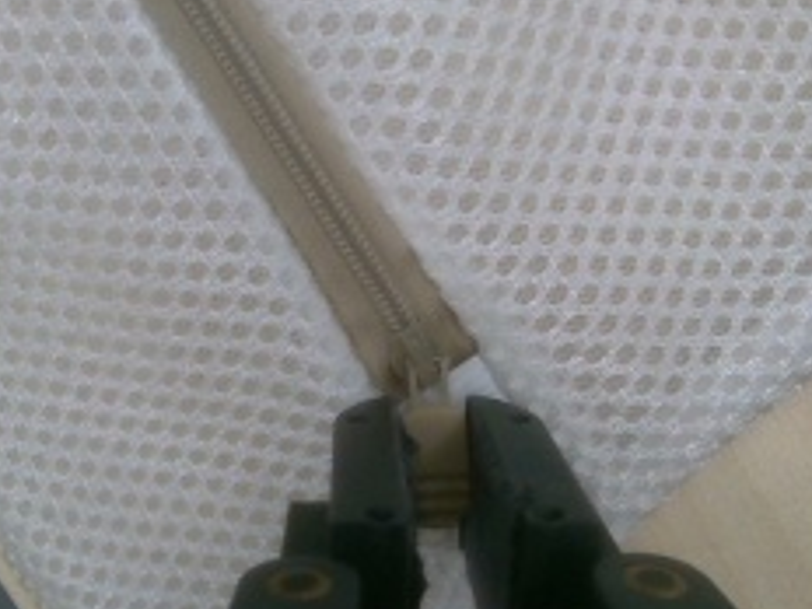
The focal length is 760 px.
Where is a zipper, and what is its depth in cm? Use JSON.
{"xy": [320, 211], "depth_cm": 12.1}
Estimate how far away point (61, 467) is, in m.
0.132
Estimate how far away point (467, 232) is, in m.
0.121
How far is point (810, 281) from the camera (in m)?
0.117
